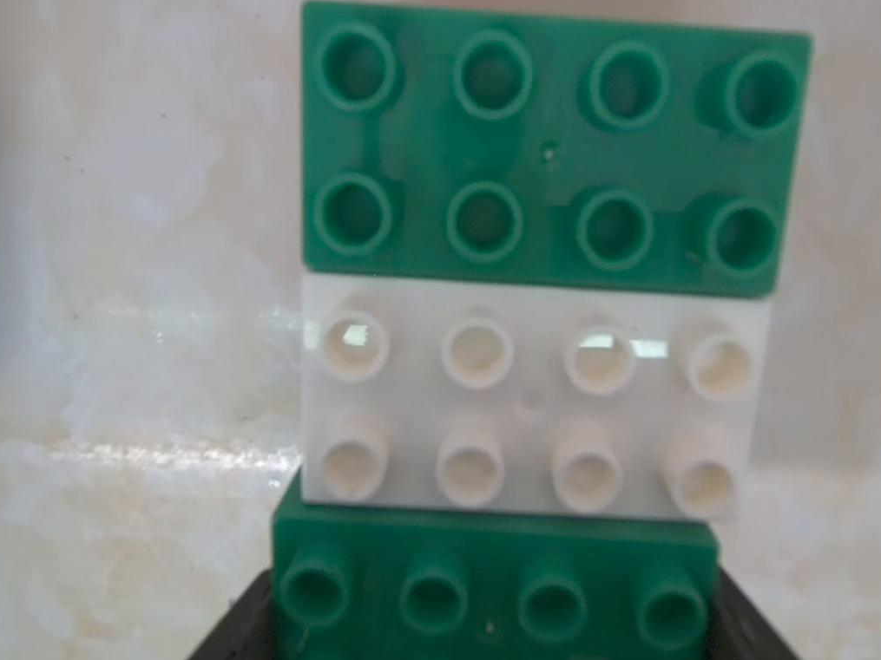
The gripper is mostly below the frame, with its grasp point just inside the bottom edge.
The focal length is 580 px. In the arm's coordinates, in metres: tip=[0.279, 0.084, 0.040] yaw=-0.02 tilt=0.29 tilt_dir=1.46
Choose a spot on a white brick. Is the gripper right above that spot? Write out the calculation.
White brick: at (526, 405)
Going straight down, the gripper lands at: (490, 612)
Gap right in the picture ≈ 0.004 m
Gap up in the picture ≈ 0.036 m
Picture right, in the arm's axes = (cos(yaw), sin(yaw)) = (cos(-0.02), sin(-0.02)) = (1.000, -0.020)
Picture up, in the arm's axes = (-sin(yaw), cos(yaw)) = (0.020, 1.000)
Move = gap right × picture right + gap up × picture up = 0.004 × (1.000, -0.020) + 0.036 × (0.020, 1.000) = (0.005, 0.036) m
Target = tip + move = (0.279, 0.084) + (0.005, 0.036) = (0.284, 0.120) m
Length of the move = √(0.005² + 0.036²) = 0.036 m
Lined up (within 0.02 m)? 0.036 ≥ 0.02, so no
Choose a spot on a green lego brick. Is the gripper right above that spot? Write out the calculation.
Green lego brick: at (492, 586)
Going straight down, the gripper lands at: (490, 612)
Gap right in the picture ≈ 0.000 m
Gap up in the picture ≈ 0.012 m
Picture right, in the arm's axes = (cos(yaw), sin(yaw)) = (cos(-0.02), sin(-0.02)) = (1.000, -0.020)
Picture up, in the arm's axes = (-sin(yaw), cos(yaw)) = (0.020, 1.000)
Move = gap right × picture right + gap up × picture up = 0.000 × (1.000, -0.020) + 0.012 × (0.020, 1.000) = (0.000, 0.012) m
Target = tip + move = (0.279, 0.084) + (0.000, 0.012) = (0.279, 0.096) m
Length of the move = √(0.000² + 0.012²) = 0.012 m
Lined up (within 0.02 m)? 0.012 < 0.02, so yes
